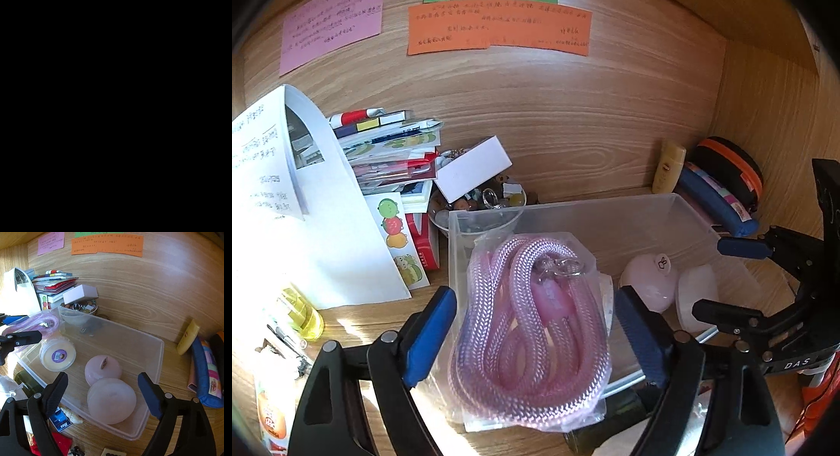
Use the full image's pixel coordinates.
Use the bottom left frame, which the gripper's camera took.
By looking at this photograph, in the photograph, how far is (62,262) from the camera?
0.242 m

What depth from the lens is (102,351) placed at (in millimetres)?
237

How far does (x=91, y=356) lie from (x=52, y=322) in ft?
0.350

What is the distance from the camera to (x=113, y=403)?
11.6cm

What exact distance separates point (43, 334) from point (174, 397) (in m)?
0.184

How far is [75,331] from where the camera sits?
0.267 m

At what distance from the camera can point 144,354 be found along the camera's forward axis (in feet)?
0.674

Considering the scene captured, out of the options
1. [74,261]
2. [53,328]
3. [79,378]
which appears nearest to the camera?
[53,328]

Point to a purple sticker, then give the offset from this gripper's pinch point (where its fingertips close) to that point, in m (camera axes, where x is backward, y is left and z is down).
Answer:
(57, 355), offset (-0.034, 0.082, -0.020)

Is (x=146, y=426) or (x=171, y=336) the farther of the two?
(x=171, y=336)

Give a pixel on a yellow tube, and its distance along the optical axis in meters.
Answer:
(188, 336), 0.216 meters

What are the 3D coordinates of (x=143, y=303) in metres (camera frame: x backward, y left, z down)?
(-0.262, -0.087, -0.107)

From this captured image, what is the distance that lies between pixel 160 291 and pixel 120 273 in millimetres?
109

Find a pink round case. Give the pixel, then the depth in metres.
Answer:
(102, 368), 0.153 metres

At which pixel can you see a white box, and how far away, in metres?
(79,293), 0.229 metres

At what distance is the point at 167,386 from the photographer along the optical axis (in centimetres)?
18.6

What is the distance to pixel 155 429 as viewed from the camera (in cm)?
12.5

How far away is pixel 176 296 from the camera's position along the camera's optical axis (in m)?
0.213

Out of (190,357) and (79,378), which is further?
(190,357)

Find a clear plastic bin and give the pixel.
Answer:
[161, 352]

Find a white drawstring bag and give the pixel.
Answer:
(6, 390)

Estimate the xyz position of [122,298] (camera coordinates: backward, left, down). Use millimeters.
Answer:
(-274, -30, -126)

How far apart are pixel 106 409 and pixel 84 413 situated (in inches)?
1.47
